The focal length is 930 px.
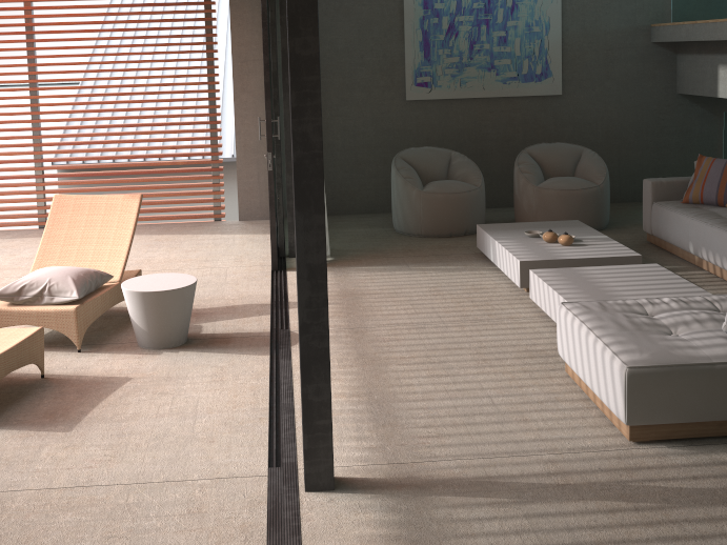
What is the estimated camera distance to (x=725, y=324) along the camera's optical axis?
4554 mm

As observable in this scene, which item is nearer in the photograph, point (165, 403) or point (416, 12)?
point (165, 403)

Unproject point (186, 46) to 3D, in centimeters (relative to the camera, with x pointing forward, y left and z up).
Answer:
(1560, 305, 387)

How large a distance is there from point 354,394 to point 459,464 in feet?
3.18

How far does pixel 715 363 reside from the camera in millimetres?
4246

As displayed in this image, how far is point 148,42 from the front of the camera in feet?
51.6

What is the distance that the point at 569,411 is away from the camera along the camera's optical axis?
15.5 ft

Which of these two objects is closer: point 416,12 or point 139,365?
point 139,365

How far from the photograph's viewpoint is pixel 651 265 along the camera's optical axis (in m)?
6.52

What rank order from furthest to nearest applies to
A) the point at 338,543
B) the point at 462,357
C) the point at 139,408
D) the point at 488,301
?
the point at 488,301
the point at 462,357
the point at 139,408
the point at 338,543

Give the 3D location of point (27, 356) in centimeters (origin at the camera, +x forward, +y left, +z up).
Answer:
(521, 186, -46)

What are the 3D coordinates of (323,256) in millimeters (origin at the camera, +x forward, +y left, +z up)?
(3732, 160, 67)

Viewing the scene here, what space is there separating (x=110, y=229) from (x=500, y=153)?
16.4 feet

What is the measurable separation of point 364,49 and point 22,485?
675cm

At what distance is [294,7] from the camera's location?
349 cm

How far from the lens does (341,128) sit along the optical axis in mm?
9986

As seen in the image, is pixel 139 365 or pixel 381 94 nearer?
pixel 139 365

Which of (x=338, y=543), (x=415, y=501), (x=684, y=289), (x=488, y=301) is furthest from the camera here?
(x=488, y=301)

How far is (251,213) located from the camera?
33.2 ft

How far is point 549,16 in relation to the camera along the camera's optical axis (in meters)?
9.88

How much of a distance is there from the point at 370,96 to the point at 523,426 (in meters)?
6.03

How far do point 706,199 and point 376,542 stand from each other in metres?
5.36

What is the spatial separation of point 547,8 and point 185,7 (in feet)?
29.6
